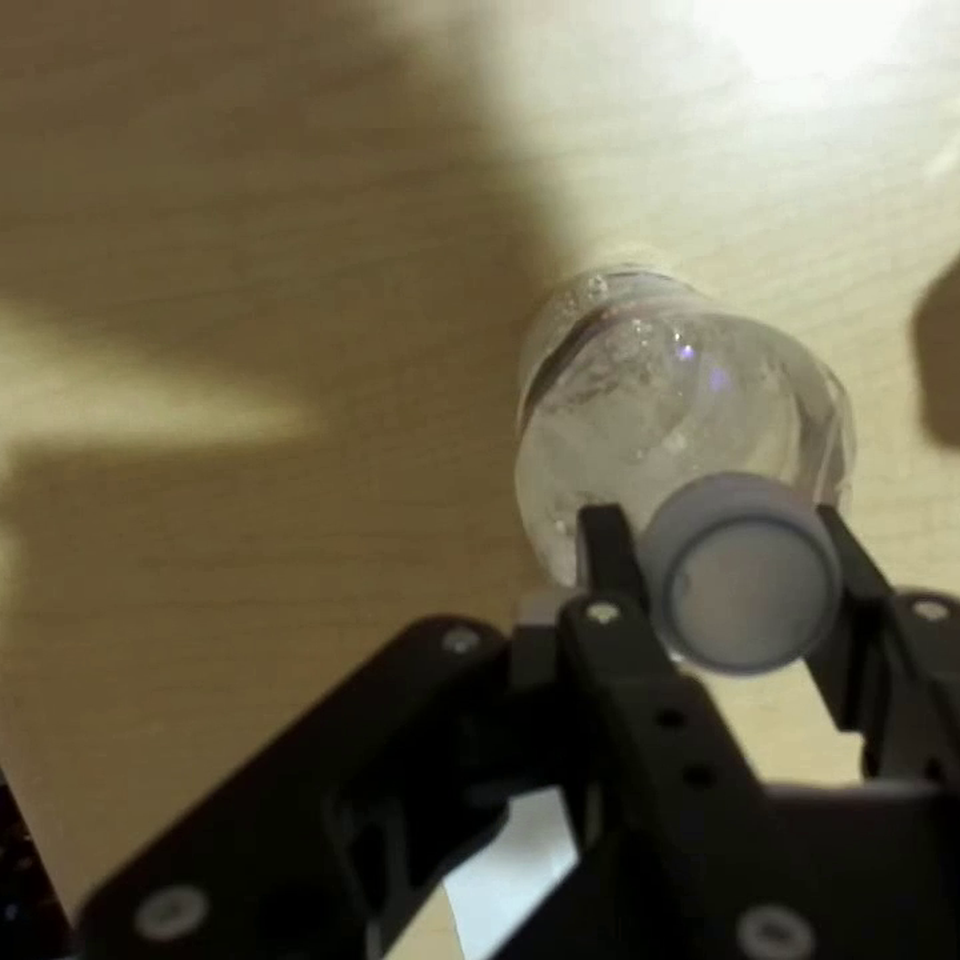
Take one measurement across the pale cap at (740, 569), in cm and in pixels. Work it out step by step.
True span: about 3.2 cm
Endpoints: (714, 473), (768, 671)
Apparent span = sqrt((768 - 714)^2 + (671 - 473)^2) = 205 px
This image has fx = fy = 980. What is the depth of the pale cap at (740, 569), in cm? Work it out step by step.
Distance = focal length * true span / apparent span = 980 * 3.2 / 205 = 15.3 cm
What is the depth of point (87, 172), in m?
0.312
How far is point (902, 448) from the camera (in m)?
0.341
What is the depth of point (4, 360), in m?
0.328
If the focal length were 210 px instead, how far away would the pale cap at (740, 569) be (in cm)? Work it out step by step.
Distance = focal length * true span / apparent span = 210 * 3.2 / 205 = 3.3 cm
